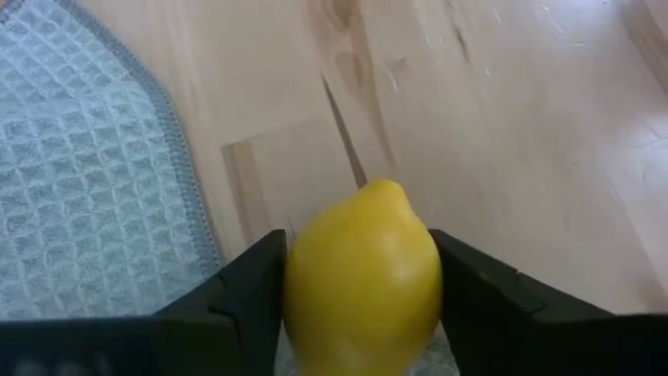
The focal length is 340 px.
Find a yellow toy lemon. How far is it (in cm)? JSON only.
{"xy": [362, 287], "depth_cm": 7.9}
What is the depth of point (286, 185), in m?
0.121
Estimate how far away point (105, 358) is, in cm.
3.5
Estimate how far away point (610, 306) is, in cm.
11.1
